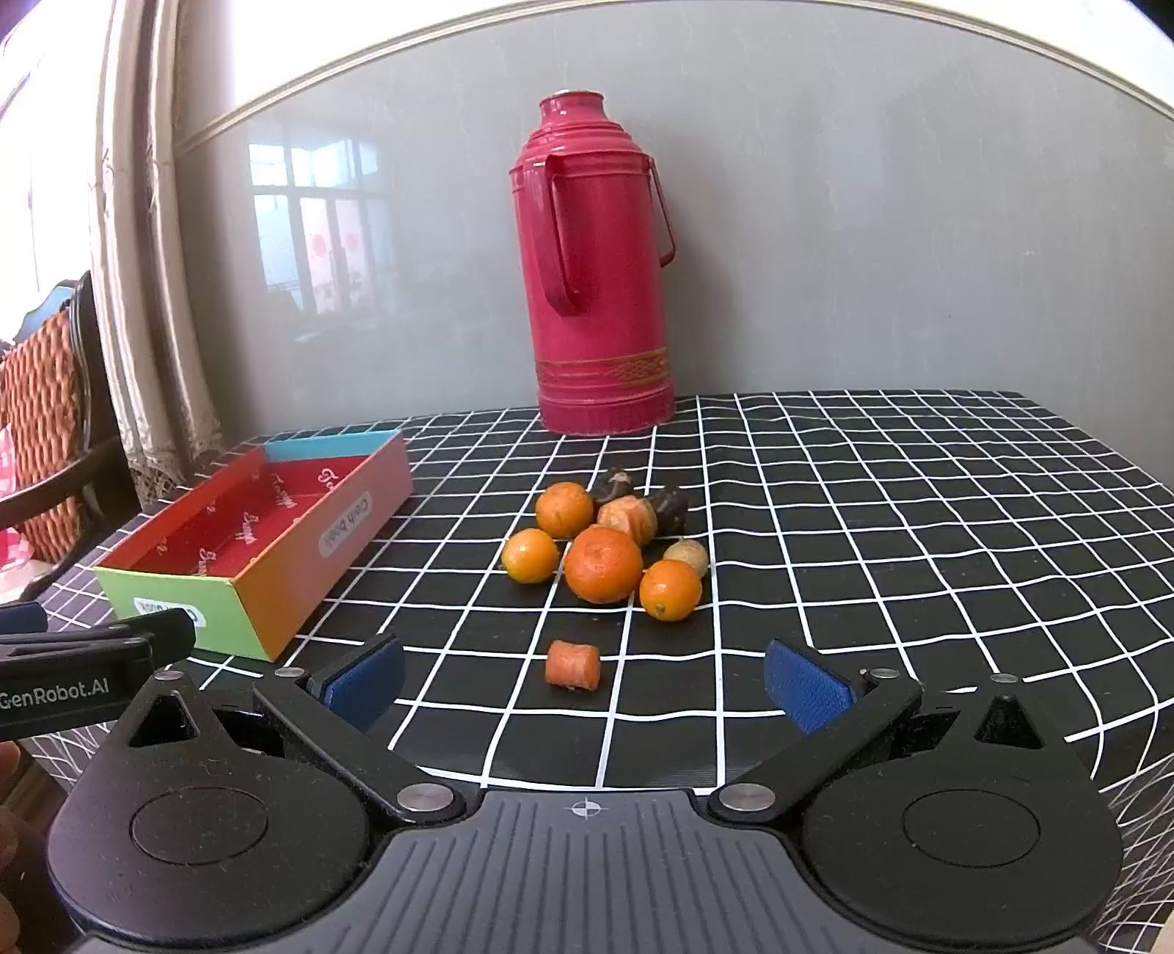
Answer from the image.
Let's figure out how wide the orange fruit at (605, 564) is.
The orange fruit at (605, 564): about 0.040 metres.
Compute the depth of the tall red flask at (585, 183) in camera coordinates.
It's about 0.430 metres away.
